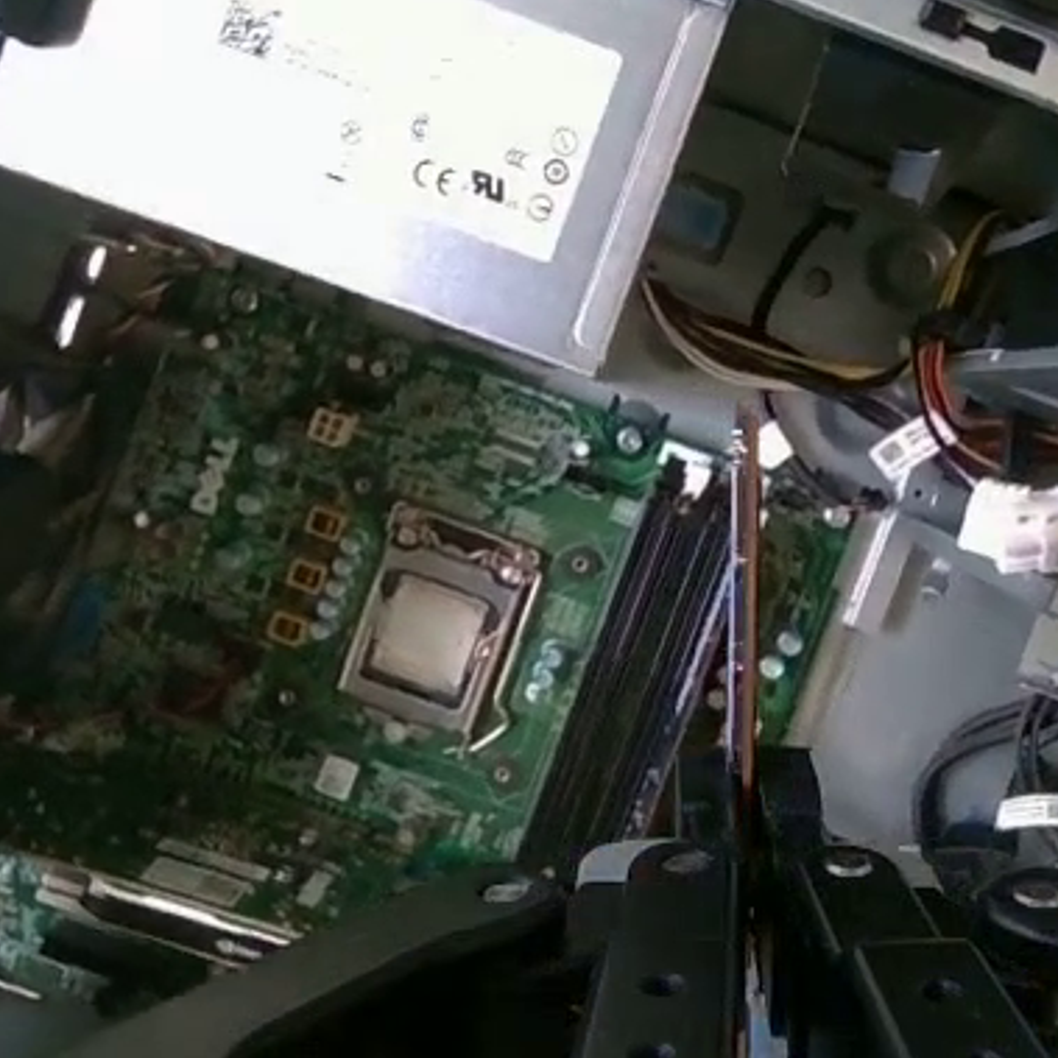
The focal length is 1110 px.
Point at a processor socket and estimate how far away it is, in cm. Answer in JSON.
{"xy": [434, 649], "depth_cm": 35.8}
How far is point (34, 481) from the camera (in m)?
0.27
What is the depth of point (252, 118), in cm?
21.2
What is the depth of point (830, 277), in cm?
36.9
